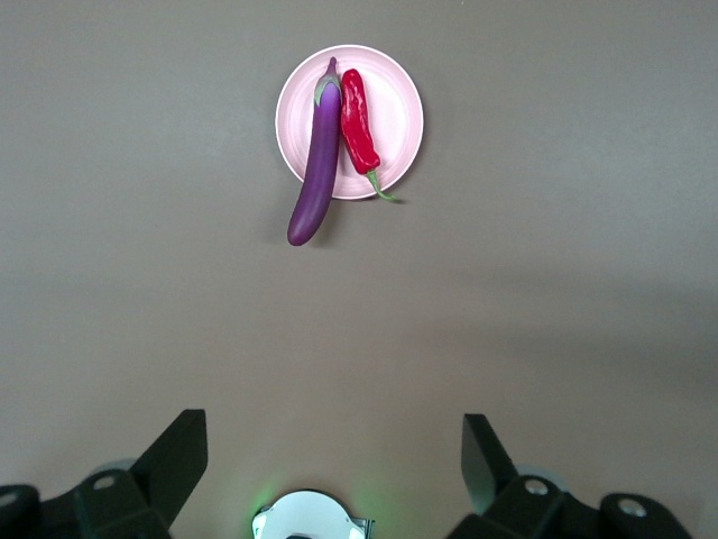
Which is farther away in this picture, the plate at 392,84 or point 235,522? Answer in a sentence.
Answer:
Point 235,522 is the more distant one.
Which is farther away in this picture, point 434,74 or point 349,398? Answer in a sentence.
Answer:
Point 349,398 is the more distant one.
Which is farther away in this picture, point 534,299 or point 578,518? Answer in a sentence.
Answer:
Point 534,299 is the more distant one.
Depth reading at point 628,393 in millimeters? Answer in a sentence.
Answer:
Point 628,393 sits about 649 mm away.
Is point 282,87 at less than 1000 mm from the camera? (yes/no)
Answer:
yes
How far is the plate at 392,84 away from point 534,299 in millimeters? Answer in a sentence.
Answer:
I'd say 362 mm.
